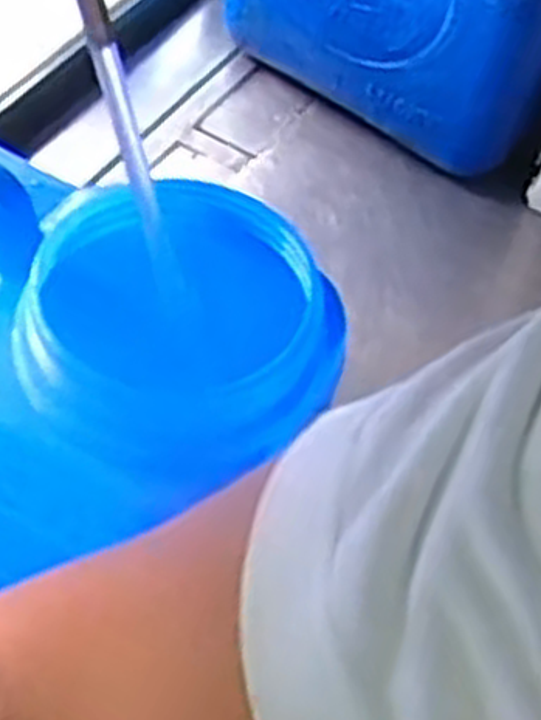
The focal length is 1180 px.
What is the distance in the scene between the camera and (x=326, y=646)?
0.798 feet

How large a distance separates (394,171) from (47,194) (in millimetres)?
602

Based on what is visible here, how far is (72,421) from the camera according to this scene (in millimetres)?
451

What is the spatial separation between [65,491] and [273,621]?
22.9 centimetres

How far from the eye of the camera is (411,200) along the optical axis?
111.7 cm

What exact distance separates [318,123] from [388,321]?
8.63 inches

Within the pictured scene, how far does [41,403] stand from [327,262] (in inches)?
25.05

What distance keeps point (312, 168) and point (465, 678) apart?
0.91m

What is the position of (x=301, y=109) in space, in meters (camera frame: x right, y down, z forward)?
(0.031, -0.251, 1.159)

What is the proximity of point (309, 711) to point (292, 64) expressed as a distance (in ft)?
3.16

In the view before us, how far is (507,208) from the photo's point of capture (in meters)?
1.12

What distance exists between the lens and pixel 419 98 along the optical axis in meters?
1.07

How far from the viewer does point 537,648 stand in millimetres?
231

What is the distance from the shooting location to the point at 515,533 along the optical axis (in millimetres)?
232

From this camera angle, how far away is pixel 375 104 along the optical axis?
43.23 inches

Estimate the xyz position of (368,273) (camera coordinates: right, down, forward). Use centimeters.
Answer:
(8.9, -7.9, 107.2)

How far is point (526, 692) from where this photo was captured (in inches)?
9.21

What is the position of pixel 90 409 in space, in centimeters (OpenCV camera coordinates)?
(-6.7, 1.8, 44.7)
